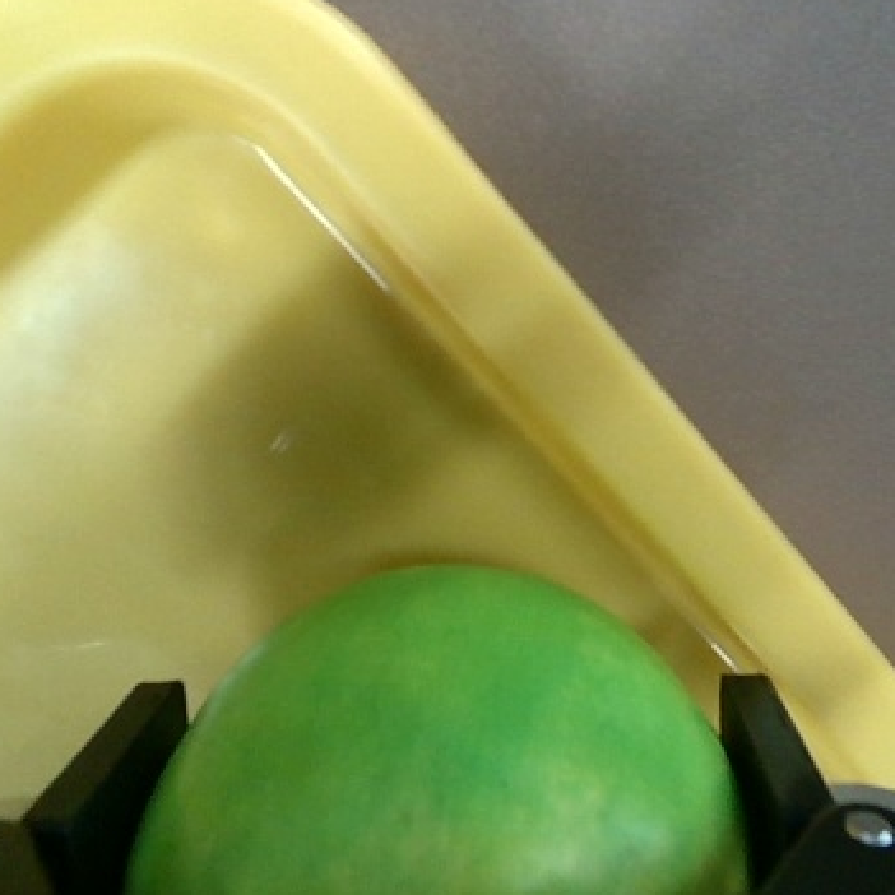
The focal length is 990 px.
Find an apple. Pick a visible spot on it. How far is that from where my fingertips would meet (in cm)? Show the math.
Where the fingertips would meet: pixel (453, 702), depth ≈ 16.4 cm
Apple: pixel (452, 758), depth ≈ 10.6 cm
Ahead = object depth − fingertip depth = 10.6 − 16.4 = -5.8 cm
Right of the fingertips ≈ 0.4 cm
Down from the fingertips ≈ -1.5 cm
Distance = √(ahead² + right² + down²) = √((-5.8)² + 0.4² + (-1.5)²) = 6.0 cm
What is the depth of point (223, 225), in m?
0.139
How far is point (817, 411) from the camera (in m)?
0.166
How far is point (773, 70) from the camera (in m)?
0.145
